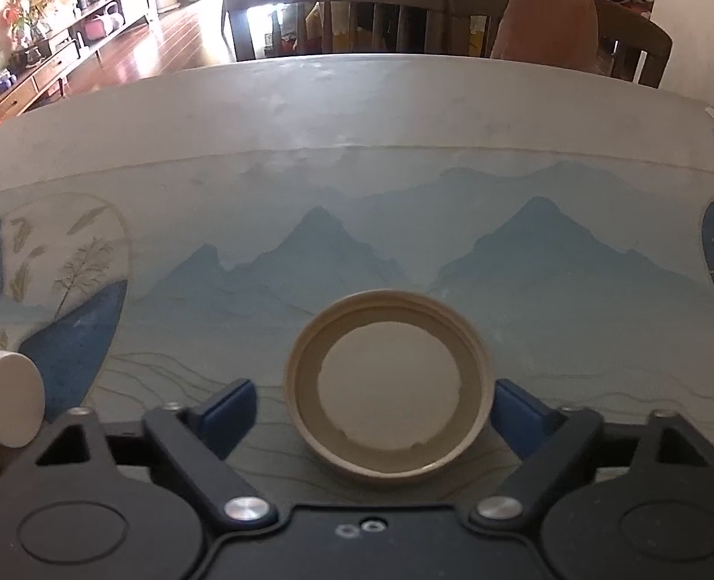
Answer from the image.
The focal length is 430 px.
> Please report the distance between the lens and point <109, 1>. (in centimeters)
approximately 256 cm
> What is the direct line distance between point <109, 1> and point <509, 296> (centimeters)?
approximately 403 cm
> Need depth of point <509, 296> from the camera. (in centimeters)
approximately 20 cm
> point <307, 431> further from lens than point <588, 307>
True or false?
false
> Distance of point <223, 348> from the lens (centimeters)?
approximately 19 cm
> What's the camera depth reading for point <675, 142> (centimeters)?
approximately 30 cm
